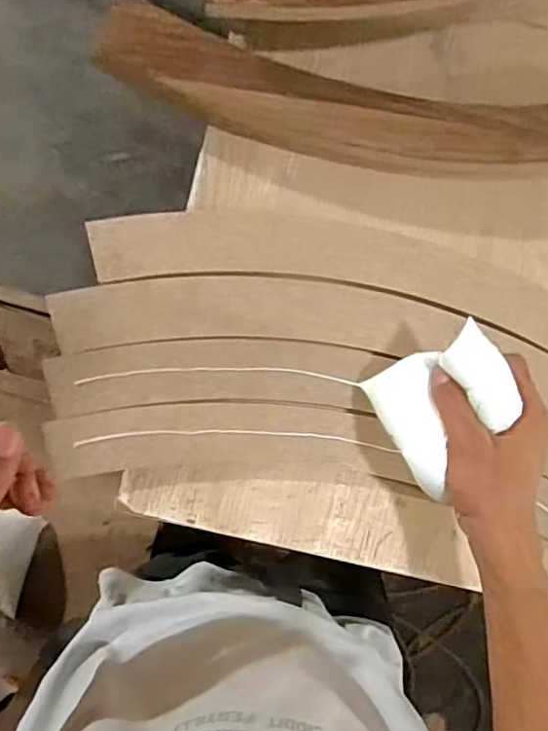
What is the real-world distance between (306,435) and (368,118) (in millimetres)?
241

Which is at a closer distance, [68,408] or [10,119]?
[68,408]

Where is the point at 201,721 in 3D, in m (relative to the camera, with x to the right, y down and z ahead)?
(-0.039, 0.191, 0.292)

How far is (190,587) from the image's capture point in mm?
517

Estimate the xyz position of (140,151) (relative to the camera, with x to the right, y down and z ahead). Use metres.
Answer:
(-0.284, -0.448, 1.368)

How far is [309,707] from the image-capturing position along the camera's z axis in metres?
0.310

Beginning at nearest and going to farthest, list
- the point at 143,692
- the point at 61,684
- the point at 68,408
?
1. the point at 143,692
2. the point at 61,684
3. the point at 68,408

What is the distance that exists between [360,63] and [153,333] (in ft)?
0.923

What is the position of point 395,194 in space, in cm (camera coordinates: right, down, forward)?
(10.2, -13.8, 51.2)

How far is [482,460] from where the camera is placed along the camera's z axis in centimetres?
36.6

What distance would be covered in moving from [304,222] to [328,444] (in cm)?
17.7

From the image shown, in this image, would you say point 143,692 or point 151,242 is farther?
point 151,242

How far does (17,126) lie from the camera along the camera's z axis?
4.940 ft

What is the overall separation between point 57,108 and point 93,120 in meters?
0.082

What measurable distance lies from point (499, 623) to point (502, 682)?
3.8 centimetres

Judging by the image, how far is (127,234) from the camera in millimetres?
465

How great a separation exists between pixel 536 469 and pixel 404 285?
0.605ft

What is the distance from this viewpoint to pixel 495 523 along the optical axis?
0.356 meters

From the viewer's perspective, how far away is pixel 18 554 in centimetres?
65.5

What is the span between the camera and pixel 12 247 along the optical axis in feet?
5.003

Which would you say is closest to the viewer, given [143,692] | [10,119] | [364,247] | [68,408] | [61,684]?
[143,692]

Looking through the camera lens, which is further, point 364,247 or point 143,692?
point 364,247

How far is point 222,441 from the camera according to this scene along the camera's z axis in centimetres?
45.8
